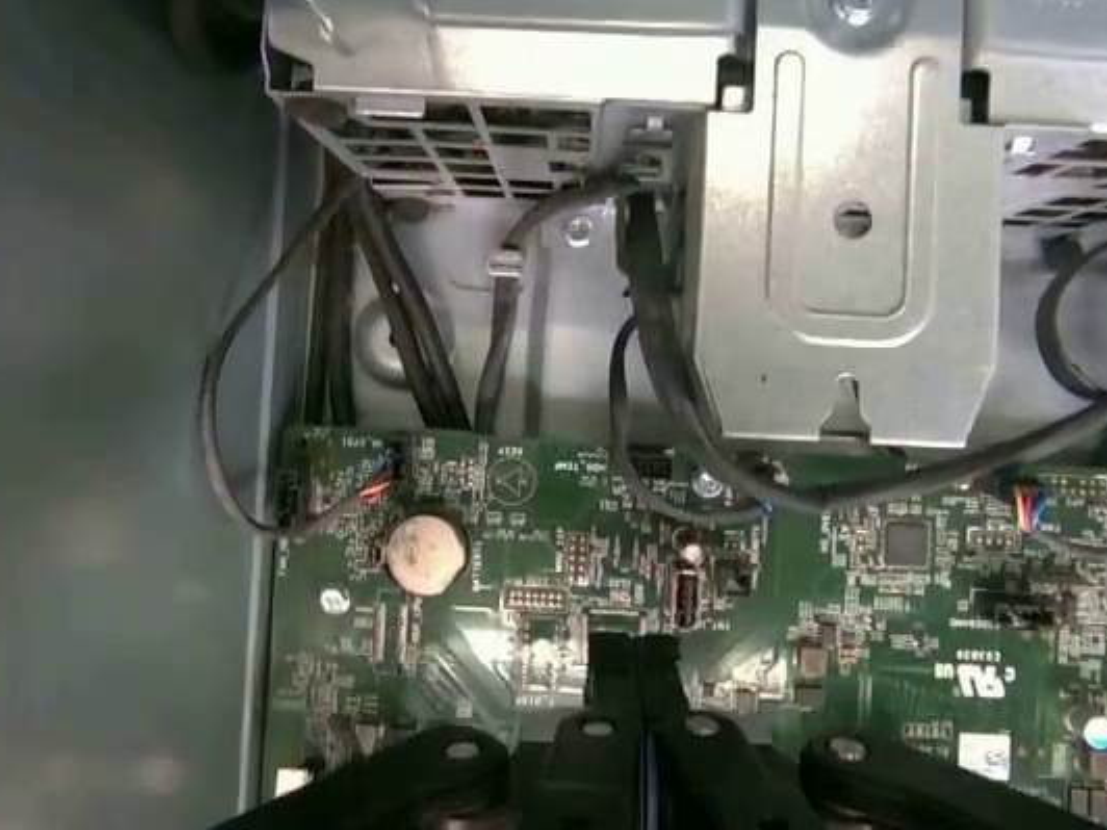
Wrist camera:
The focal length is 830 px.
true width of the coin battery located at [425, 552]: 0.8 inches
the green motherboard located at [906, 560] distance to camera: 8.3 inches
